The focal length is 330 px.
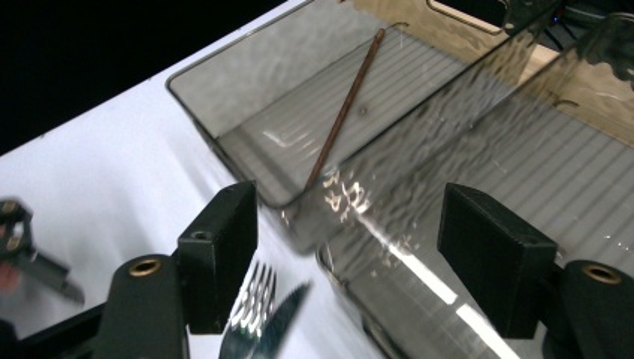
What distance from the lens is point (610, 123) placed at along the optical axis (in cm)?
25.1

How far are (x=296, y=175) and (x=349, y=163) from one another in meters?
0.098

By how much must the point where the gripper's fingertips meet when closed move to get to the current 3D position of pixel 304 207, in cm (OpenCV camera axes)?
(-1.6, 0.9, 6.6)

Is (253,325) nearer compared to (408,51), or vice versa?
(253,325)

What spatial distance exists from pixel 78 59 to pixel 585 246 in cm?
54.9

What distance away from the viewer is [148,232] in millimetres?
264

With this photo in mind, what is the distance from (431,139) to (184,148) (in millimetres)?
222

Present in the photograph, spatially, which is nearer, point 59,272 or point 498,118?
point 59,272

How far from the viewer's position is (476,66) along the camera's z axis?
20.8 cm

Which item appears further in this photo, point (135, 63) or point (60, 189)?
point (135, 63)

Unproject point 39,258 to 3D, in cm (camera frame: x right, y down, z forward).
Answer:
(-15.5, 4.4, 18.0)

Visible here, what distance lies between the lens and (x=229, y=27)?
46.2 cm

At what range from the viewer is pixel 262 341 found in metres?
0.201

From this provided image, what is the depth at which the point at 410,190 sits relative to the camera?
0.188 meters

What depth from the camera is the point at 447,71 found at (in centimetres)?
31.1

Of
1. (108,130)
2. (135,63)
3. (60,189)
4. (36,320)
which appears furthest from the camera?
(135,63)

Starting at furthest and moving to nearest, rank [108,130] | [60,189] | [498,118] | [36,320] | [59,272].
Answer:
1. [108,130]
2. [60,189]
3. [36,320]
4. [498,118]
5. [59,272]

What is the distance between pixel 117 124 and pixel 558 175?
0.408 m

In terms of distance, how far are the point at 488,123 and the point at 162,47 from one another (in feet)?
1.372

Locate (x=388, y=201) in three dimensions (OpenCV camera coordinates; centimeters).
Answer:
(3.8, 1.2, 17.5)

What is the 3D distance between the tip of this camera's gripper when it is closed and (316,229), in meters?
0.102

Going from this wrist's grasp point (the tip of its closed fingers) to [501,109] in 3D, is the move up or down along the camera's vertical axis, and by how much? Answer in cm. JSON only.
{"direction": "up", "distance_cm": 4.8}

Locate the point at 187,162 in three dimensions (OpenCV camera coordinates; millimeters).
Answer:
(-119, -16, 300)

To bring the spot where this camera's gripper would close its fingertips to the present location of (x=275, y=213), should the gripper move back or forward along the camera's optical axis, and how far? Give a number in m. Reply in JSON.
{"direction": "forward", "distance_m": 0.057}

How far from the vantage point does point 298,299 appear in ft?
0.699

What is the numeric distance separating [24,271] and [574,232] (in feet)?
1.089

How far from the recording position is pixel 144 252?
0.832ft
